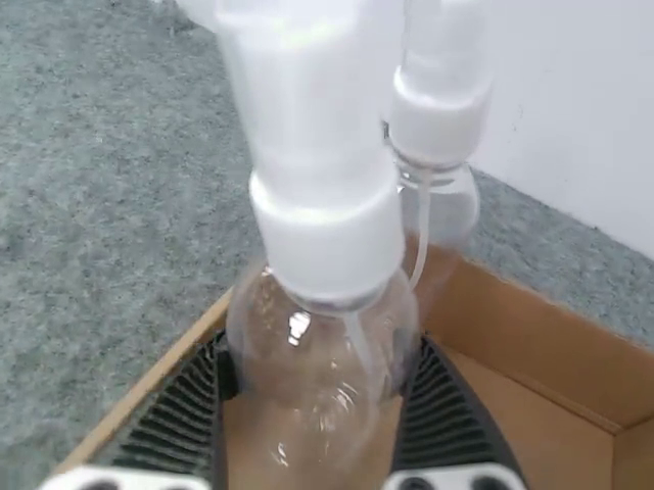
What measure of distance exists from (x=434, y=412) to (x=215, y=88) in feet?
0.885

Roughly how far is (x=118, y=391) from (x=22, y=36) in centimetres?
26.5

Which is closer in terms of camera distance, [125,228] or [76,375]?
[76,375]

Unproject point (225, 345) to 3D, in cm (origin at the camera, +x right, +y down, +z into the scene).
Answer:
(-2.8, 2.5, 11.6)

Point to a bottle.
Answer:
(318, 379)

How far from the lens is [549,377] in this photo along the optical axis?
0.188 meters

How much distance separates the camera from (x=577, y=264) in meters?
0.259

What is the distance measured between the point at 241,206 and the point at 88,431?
123mm

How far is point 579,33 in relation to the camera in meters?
0.224

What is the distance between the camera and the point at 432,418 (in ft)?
0.305

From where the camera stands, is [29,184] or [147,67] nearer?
[29,184]

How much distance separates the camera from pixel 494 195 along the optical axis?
0.286m

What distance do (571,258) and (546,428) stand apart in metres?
0.110

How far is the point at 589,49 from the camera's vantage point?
226 millimetres

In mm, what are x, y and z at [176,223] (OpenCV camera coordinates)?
(-79, -11, 226)

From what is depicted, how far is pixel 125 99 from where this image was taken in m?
0.279

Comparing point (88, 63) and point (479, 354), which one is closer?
point (479, 354)

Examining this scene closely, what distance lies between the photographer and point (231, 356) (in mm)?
115
